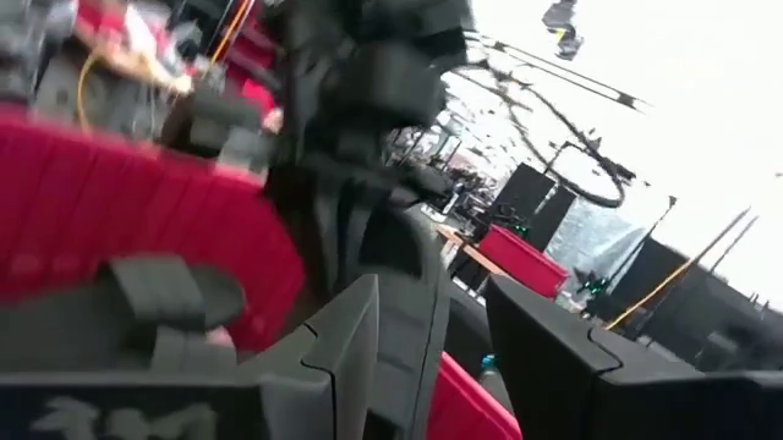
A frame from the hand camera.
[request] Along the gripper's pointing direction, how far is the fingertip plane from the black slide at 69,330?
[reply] 177 mm
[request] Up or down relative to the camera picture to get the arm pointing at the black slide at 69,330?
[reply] down
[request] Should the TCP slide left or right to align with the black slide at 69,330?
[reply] left
